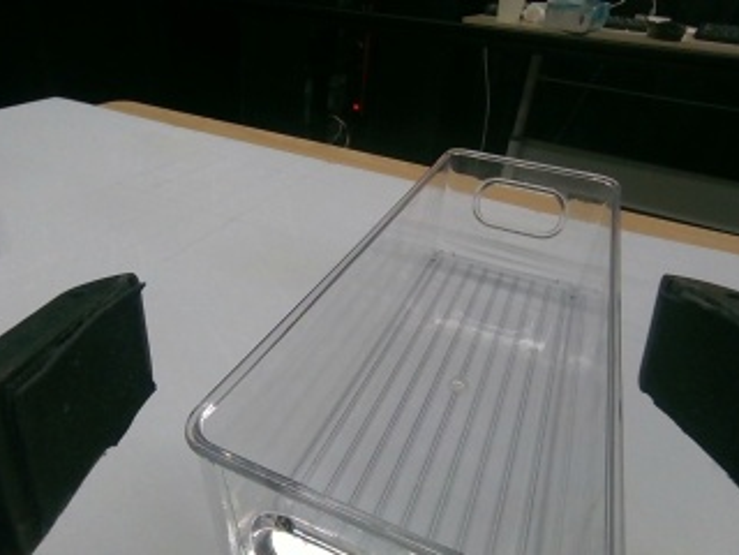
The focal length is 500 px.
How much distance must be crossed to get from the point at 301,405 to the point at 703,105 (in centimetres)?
171.1

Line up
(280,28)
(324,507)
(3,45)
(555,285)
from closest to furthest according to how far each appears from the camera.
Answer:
(324,507)
(555,285)
(3,45)
(280,28)

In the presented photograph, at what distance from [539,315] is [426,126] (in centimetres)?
158.2

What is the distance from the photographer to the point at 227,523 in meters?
0.133

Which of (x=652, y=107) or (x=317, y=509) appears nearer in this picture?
(x=317, y=509)

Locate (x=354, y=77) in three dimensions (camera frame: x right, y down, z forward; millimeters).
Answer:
(-64, -834, 2090)

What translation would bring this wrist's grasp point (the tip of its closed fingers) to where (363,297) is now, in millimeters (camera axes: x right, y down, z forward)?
(-8, 2, 114)

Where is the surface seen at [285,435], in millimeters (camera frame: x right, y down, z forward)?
(-31, 58, 182)

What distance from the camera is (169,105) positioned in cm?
156.9

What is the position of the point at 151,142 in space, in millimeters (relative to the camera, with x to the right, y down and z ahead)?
(-225, -139, 507)

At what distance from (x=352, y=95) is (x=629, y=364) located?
79.67 inches

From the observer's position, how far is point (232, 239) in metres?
0.354

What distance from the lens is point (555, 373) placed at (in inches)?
10.36

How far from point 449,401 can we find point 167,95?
1.604 metres

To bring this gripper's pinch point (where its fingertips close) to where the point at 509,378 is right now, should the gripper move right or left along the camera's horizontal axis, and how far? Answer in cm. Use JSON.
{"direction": "right", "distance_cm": 6.6}

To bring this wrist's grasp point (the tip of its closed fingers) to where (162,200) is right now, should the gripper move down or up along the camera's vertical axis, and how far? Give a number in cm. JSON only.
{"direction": "up", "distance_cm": 6.9}

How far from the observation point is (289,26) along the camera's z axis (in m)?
1.518

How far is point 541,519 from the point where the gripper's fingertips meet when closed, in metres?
0.132

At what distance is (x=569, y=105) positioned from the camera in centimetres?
163.1

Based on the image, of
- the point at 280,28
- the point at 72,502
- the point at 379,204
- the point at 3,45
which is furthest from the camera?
the point at 280,28

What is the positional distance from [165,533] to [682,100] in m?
1.760

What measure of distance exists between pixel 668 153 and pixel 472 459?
169.1 cm

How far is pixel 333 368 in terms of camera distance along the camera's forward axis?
0.702 ft

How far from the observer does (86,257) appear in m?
0.316

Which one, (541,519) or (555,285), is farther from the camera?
(555,285)

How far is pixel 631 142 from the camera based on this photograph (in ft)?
5.282

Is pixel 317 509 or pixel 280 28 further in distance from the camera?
pixel 280 28
